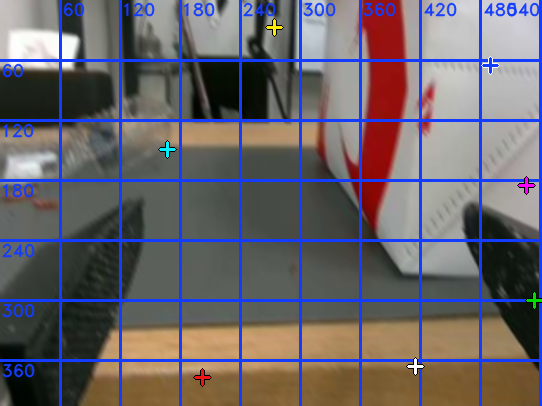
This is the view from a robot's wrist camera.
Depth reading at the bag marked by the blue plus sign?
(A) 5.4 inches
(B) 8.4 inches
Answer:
(B) 8.4 inches
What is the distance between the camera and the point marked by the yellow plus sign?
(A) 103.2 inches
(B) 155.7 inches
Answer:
(A) 103.2 inches
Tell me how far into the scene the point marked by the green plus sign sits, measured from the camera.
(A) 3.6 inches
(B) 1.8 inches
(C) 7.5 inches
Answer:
(A) 3.6 inches
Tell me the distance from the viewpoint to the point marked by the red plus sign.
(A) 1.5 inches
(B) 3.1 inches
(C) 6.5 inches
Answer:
(C) 6.5 inches
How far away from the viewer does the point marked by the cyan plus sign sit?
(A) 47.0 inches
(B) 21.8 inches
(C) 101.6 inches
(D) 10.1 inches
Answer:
(B) 21.8 inches
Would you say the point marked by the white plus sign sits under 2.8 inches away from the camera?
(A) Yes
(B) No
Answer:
(B) No
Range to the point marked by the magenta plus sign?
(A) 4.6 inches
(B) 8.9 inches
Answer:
(B) 8.9 inches
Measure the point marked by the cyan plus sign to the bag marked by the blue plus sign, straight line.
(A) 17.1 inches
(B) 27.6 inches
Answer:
(A) 17.1 inches
